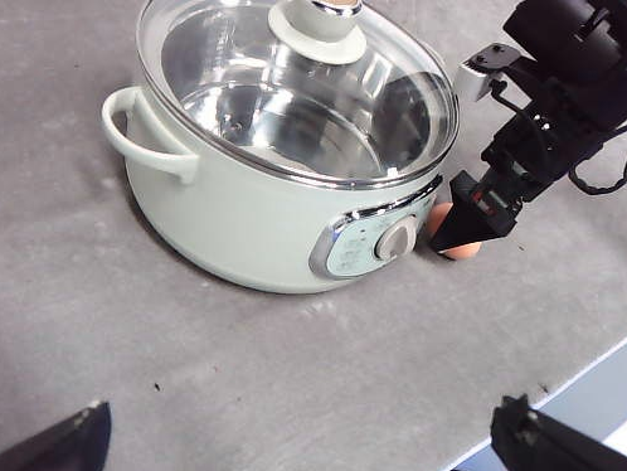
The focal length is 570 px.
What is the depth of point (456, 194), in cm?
47.5
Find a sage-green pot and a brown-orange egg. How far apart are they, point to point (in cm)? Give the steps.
Sage-green pot: at (272, 189), depth ≈ 35.8 cm
Brown-orange egg: at (461, 251), depth ≈ 52.7 cm
Offset in the image plane ≈ 16.6 cm
Depth offset = 52.7 − 35.8 = 16.9 cm
Straight-line distance = √(offset in the image plane² + depth offset²) = √(16.6² + 16.9²) = 23.7 cm
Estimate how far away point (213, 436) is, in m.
0.39
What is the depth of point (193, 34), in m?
0.43
